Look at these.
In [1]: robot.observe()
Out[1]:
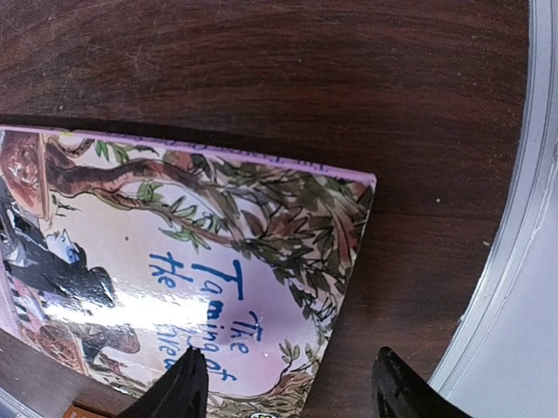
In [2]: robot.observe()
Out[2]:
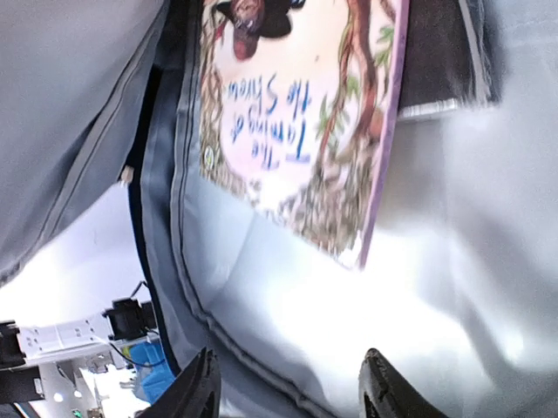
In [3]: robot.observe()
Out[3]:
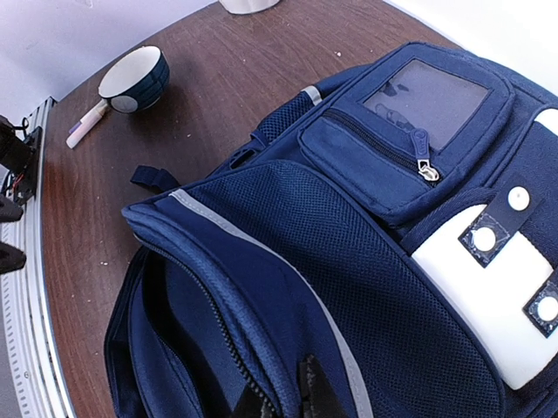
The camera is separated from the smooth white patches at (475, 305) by 12.5 centimetres.
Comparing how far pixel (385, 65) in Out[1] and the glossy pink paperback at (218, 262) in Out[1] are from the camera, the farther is the glossy pink paperback at (218, 262) in Out[1].
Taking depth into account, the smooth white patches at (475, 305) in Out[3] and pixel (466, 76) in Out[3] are 17.7 centimetres apart.
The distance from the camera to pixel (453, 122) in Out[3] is 18.2 centimetres.
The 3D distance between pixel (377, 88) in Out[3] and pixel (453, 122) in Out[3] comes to 7.1 centimetres.
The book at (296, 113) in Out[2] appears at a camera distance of 11.5 centimetres.
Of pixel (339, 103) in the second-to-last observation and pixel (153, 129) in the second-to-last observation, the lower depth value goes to pixel (339, 103) in the second-to-last observation.
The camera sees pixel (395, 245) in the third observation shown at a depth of 15.5 centimetres.
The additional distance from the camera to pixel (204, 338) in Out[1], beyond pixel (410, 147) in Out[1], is 2.5 centimetres.
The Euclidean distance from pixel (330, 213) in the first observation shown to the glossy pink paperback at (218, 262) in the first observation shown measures 3.8 centimetres.
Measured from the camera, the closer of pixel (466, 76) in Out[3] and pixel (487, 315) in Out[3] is pixel (487, 315) in Out[3].
